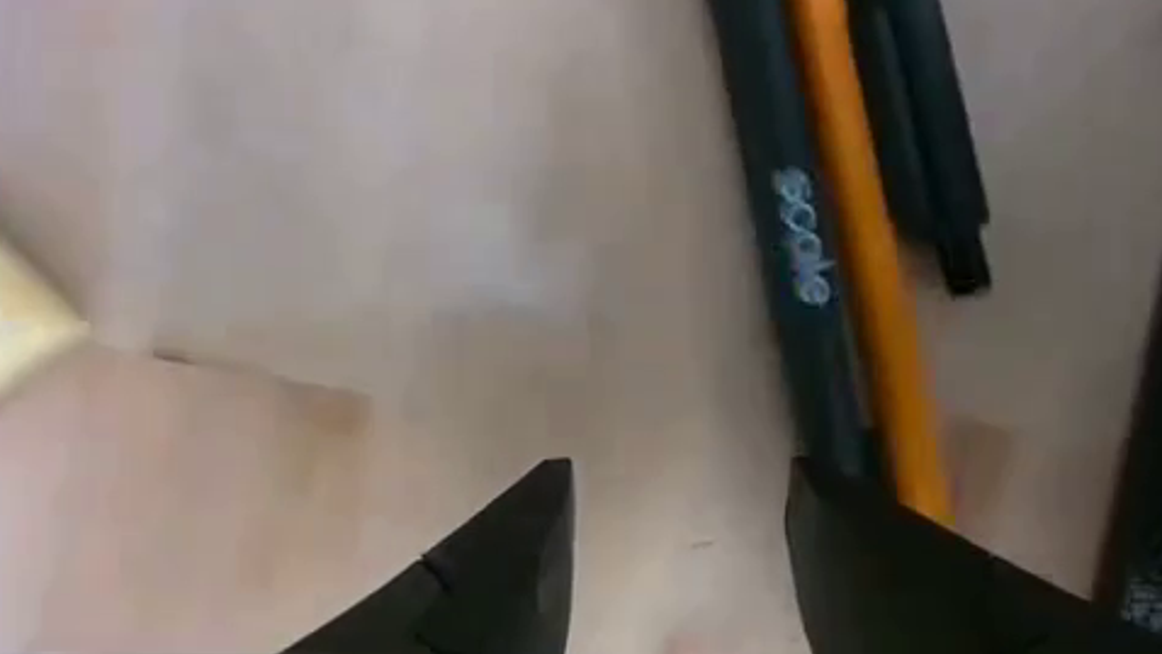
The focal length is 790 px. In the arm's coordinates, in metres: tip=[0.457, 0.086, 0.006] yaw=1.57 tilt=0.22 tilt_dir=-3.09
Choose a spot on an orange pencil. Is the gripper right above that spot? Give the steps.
Orange pencil: at (869, 273)
Spot straight below the gripper: (686, 464)
Error right in the image: about 0.026 m
Error up in the image: about 0.031 m
Image right, in the arm's axes = (cos(yaw), sin(yaw)) = (cos(1.57), sin(1.57)) = (0.001, 1.000)
Image up, in the arm's axes = (-sin(yaw), cos(yaw)) = (-1.000, 0.001)
Move = error right * image right + error up * image up = 0.026 * (0.001, 1.000) + 0.031 * (-1.000, 0.001) = (-0.031, 0.026) m
Target = tip + move = (0.457, 0.086) + (-0.031, 0.026) = (0.426, 0.112) m
Length of the move = sqrt((-0.031)^2 + 0.026^2) = 0.040 m
Lined up (within 0.02 m)? 0.040 >= 0.02, so no
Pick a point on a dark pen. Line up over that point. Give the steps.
Dark pen: at (801, 249)
Spot straight below the gripper: (686, 464)
Error right in the image: about 0.016 m
Error up in the image: about 0.035 m
Image right, in the arm's axes = (cos(yaw), sin(yaw)) = (cos(1.57), sin(1.57)) = (0.001, 1.000)
Image up, in the arm's axes = (-sin(yaw), cos(yaw)) = (-1.000, 0.001)
Move = error right * image right + error up * image up = 0.016 * (0.001, 1.000) + 0.035 * (-1.000, 0.001) = (-0.035, 0.016) m
Target = tip + move = (0.457, 0.086) + (-0.035, 0.016) = (0.422, 0.102) m
Length of the move = sqrt((-0.035)^2 + 0.016^2) = 0.038 m
Lined up to begin with (within 0.02 m)? 0.038 >= 0.02, so no
